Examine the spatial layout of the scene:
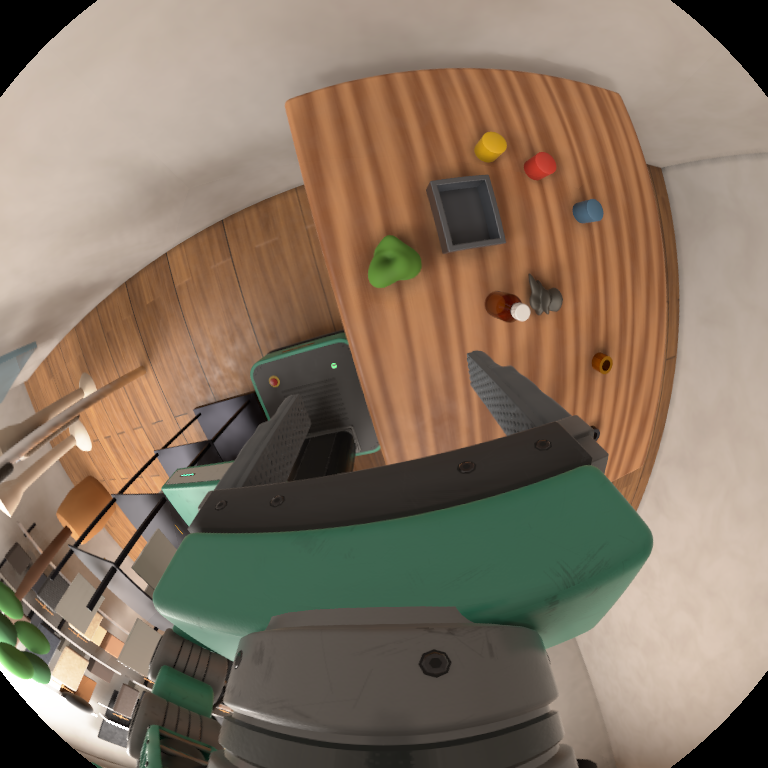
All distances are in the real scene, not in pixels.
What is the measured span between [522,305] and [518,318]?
2.0 cm

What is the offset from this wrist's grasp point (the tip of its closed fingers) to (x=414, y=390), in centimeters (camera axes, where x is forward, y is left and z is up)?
(35.8, -5.7, -0.8)

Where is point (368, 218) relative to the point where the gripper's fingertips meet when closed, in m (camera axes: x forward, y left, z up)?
(0.244, 0.027, 0.281)

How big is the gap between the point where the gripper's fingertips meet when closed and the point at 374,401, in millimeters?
368

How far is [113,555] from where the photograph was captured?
2.065m

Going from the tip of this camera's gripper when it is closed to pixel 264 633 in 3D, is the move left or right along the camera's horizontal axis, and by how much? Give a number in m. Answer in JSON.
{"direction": "left", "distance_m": 0.019}

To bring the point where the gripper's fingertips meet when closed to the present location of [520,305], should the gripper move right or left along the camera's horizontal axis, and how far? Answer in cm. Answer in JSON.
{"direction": "right", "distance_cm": 19.7}

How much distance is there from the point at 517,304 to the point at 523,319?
2.4 cm

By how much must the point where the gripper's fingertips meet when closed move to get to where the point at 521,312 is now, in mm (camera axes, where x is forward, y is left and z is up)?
(194, -199, 108)

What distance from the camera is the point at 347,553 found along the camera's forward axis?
5.0 cm

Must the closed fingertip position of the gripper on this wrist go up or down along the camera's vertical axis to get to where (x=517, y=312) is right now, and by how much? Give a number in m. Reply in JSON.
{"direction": "up", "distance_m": 0.108}

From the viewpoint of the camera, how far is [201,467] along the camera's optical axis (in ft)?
1.727

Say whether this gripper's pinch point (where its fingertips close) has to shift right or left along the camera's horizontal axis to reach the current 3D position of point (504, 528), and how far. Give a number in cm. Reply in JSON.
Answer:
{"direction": "right", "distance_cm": 2.1}

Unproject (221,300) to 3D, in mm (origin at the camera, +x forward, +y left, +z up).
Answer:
(1217, 794, 408)

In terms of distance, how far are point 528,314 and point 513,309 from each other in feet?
0.079

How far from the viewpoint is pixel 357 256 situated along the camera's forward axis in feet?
1.489

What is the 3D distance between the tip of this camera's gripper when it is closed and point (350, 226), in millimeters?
370

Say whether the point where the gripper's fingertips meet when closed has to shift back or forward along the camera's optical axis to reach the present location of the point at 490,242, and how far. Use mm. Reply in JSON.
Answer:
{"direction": "forward", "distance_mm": 211}

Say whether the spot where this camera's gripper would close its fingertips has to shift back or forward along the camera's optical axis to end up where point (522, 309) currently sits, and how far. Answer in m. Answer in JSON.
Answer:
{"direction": "forward", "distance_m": 0.192}

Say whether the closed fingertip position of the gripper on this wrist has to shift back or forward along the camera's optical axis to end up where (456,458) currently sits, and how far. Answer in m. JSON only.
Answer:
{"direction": "back", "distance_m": 0.116}
